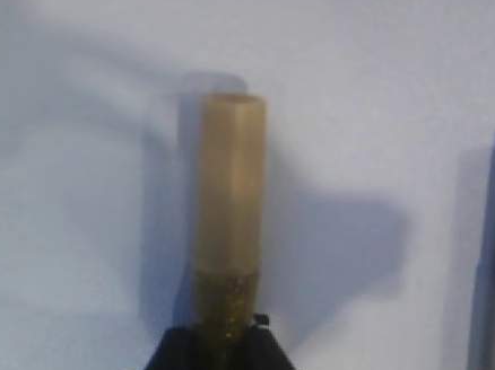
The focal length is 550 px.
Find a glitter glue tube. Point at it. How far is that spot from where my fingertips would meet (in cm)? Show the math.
Where the fingertips would meet: pixel (219, 367), depth ≈ 12.0 cm
Glitter glue tube: pixel (226, 252), depth ≈ 11.0 cm
Ahead = object depth - fingertip depth = 11.0 - 12.0 = -1.0 cm
Right of the fingertips ≈ 0.1 cm
Down from the fingertips ≈ -2.6 cm
Total distance = sqrt(ahead^2 + right^2 + down^2) = sqrt((-1.0)^2 + 0.1^2 + (-2.6)^2) = 2.8 cm
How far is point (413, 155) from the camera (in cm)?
11.1
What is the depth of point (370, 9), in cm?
10.1
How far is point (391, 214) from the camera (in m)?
0.116
